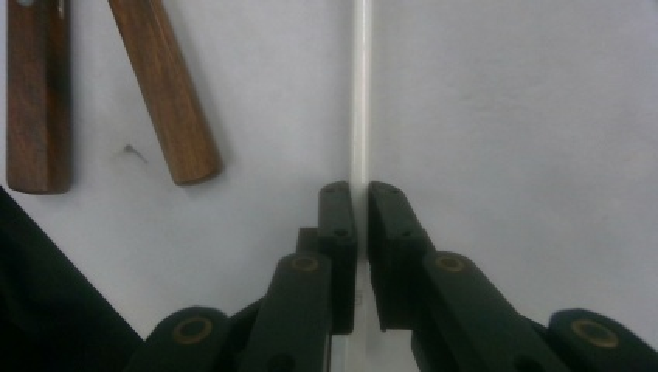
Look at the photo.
(1) Tell me whether the surface at (183,320) is closer to the camera than the surface at (494,36).
Solution: yep
(2) Camera-to-surface at (432,179) range (centimeters)? Digits only.
Solution: 11.8
(3) How far does the camera sit from the surface at (370,330) (centimeters)? Digits only.
Solution: 10.5
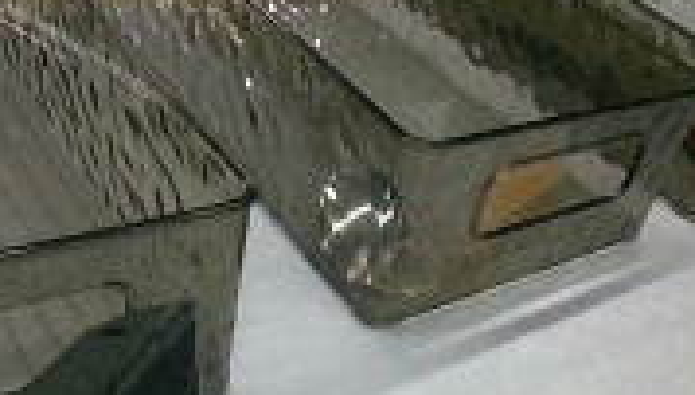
(4) Tell me whether the surface at (201,252) is closer to the camera than the surface at (513,240).
Solution: yep
(5) Camera-to-surface at (376,236) range (centimeters)? Digits only.
Solution: 27.6
(6) How far does the camera sit from the surface at (134,271) (centimeters)? Digits only.
Solution: 20.7
